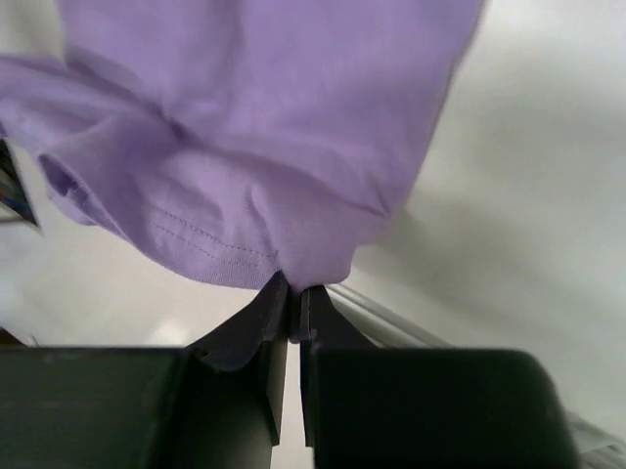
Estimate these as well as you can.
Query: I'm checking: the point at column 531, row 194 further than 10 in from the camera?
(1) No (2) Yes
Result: (1) No
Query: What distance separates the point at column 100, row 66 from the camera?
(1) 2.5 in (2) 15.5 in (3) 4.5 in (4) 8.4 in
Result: (4) 8.4 in
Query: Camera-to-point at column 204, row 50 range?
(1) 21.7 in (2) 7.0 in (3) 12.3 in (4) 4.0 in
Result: (2) 7.0 in
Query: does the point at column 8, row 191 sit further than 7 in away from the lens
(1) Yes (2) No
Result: (1) Yes
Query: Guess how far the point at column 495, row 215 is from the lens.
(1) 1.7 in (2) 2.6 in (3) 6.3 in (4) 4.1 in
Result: (3) 6.3 in
